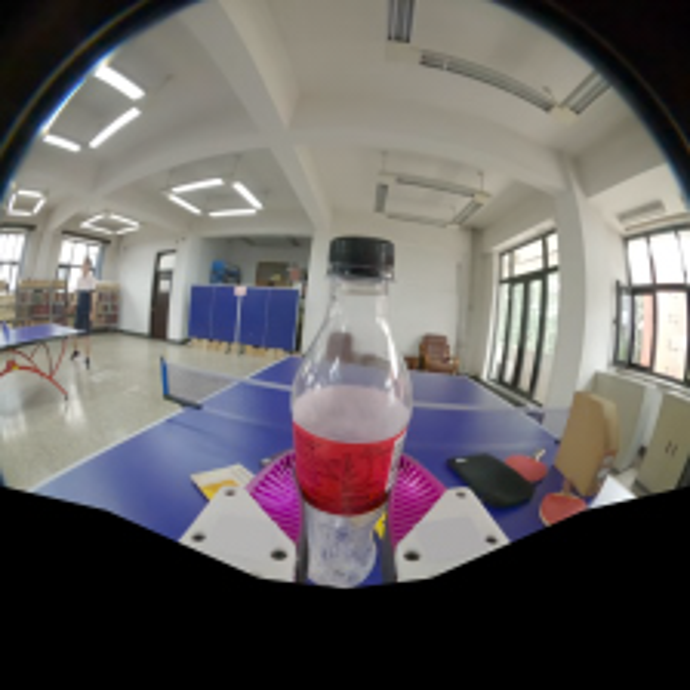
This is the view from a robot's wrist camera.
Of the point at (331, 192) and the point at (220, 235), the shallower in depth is the point at (331, 192).
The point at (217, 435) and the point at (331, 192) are 5.22 meters apart.
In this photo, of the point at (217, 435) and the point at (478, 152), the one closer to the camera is the point at (217, 435).
